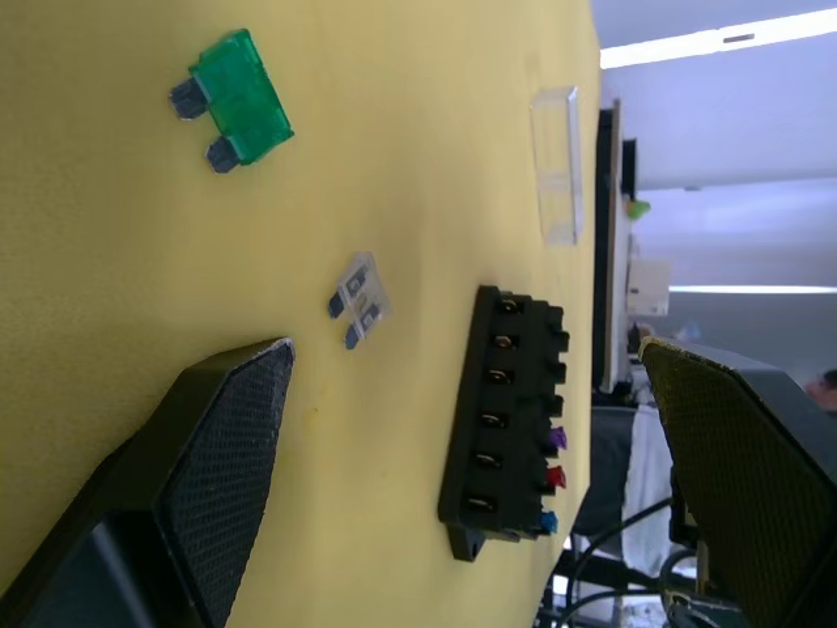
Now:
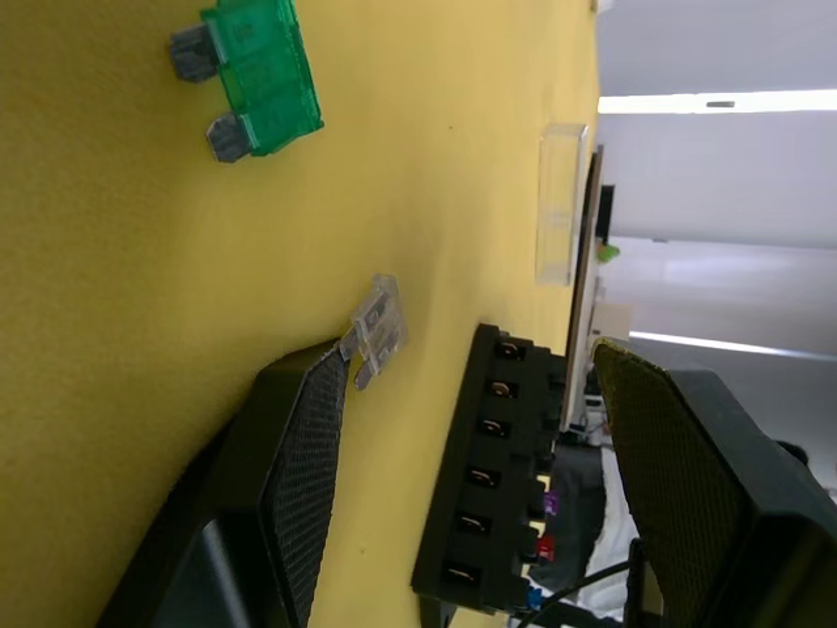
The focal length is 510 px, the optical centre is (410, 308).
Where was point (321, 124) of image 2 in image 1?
[291, 133]
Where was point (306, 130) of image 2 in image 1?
[281, 139]
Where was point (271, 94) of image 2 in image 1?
[248, 118]
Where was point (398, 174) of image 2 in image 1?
[373, 162]
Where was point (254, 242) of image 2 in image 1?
[252, 231]
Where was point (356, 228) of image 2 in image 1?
[339, 211]
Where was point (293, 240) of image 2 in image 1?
[284, 226]
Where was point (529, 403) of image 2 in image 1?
[530, 352]
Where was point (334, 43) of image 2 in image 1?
[298, 65]
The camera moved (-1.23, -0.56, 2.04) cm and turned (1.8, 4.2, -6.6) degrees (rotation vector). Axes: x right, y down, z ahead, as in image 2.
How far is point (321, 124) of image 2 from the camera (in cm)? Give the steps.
Match in image 1: (291, 133)
Lens distortion: small
With the camera's turn undone = (291, 133) rotated by (-1.8, -4.2, 6.6) degrees = (273, 133)
Parallax in x = 273 - 321 = -48 px
Pixels from centre = 273 - 410 = -137 px
Depth = (focal length * move right - pixels from centre * move ahead) / parallax = (510 * (-1.23) - (-137) * 2.04) / (-48) = (-627.3 - (-279.48)) / (-48) = -347.82 / (-48) = 7.2 cm
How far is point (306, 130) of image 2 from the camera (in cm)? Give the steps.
Match in image 1: (281, 139)
Lens distortion: small
With the camera's turn undone = (281, 139) rotated by (-1.8, -4.2, 6.6) degrees = (262, 137)
Parallax in x = 262 - 306 = -44 px
Pixels from centre = 262 - 410 = -148 px
Depth = (focal length * move right - pixels from centre * move ahead) / parallax = (510 * (-1.23) - (-148) * 2.04) / (-44) = (-627.3 - (-301.92)) / (-44) = -325.38 / (-44) = 7.4 cm
